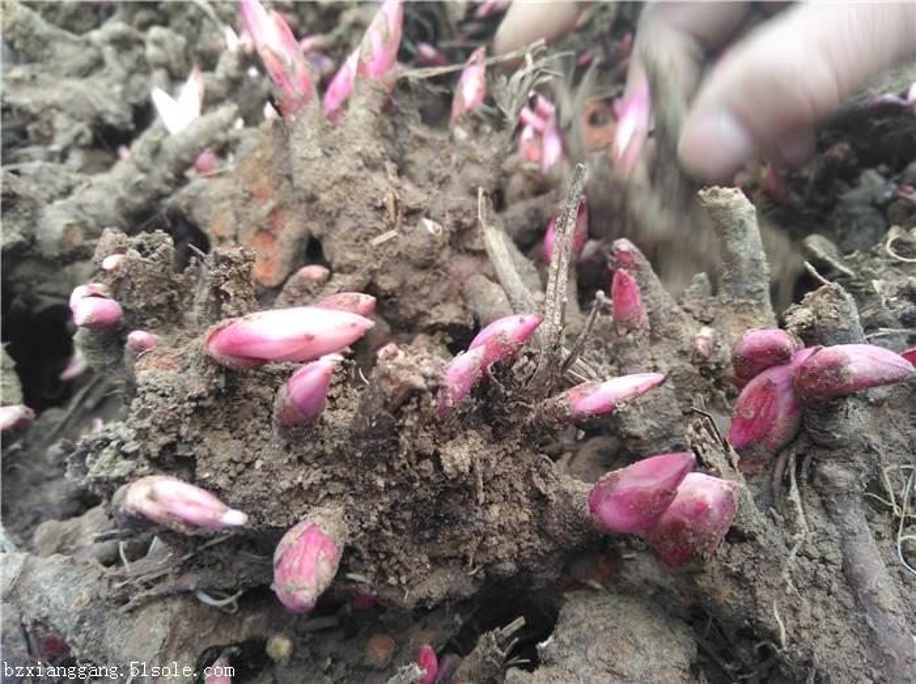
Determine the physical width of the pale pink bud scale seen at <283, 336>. Approx. 0.009 metres
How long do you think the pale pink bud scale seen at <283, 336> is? Approx. 0.031 metres
